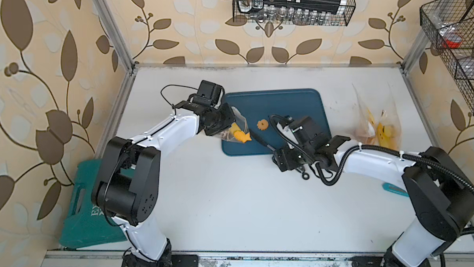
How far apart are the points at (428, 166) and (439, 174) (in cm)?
2.1
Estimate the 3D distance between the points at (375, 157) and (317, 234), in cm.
37.4
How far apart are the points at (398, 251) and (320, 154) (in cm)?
26.2
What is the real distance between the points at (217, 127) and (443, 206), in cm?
54.6
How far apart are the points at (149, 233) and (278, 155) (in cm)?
39.2
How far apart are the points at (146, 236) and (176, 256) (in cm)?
26.4
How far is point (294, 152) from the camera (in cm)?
81.1
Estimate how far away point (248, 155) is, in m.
0.956
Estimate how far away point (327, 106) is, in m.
1.095
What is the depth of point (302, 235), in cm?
81.0
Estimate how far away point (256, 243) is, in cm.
80.2
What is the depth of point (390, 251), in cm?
66.1
